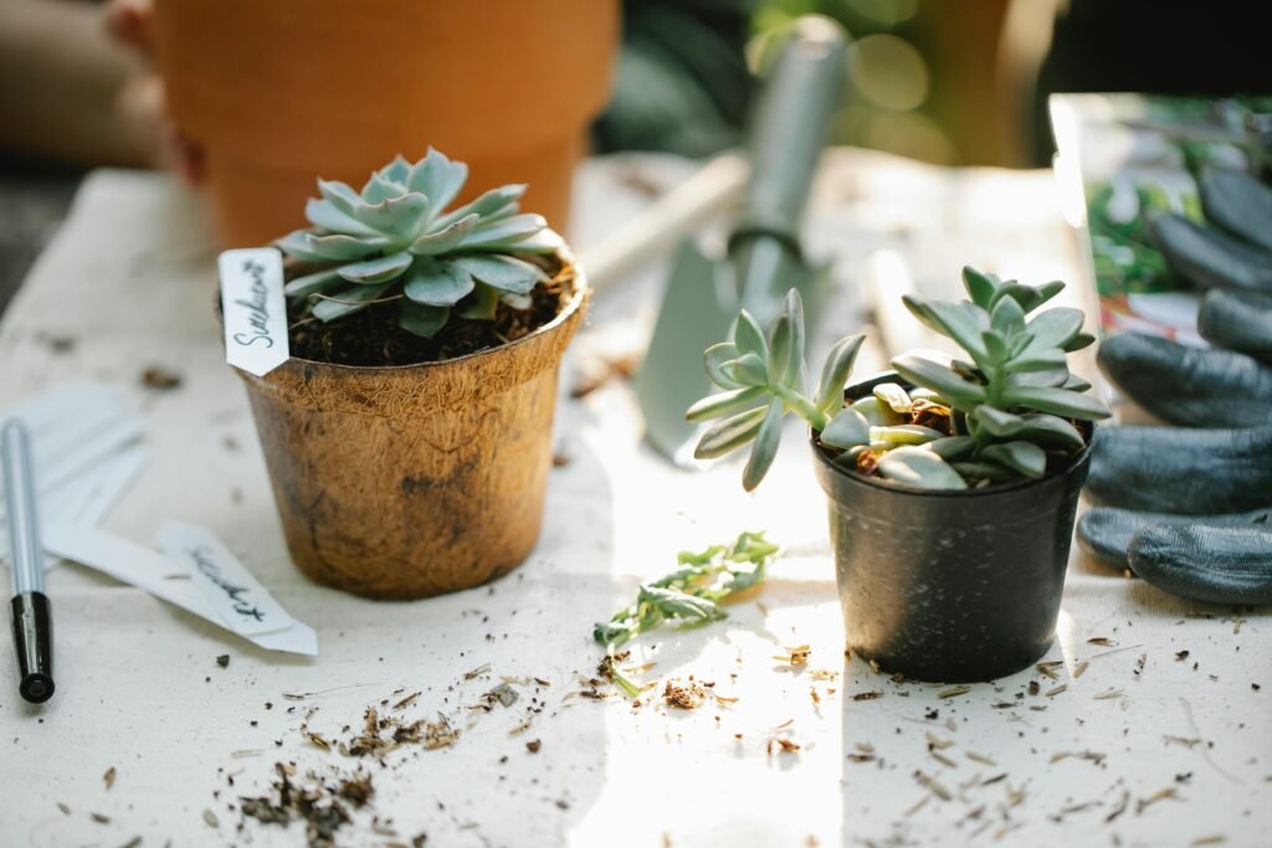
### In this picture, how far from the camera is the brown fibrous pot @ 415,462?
58.2 centimeters or so.

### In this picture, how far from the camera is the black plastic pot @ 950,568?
53.8 centimeters or so.

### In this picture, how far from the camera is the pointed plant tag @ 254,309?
57.4 centimeters or so.

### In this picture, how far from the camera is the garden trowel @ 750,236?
80.1 centimeters or so.

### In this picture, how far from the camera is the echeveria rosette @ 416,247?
57.4 centimeters or so.

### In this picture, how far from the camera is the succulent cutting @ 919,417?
56.6 centimeters or so.

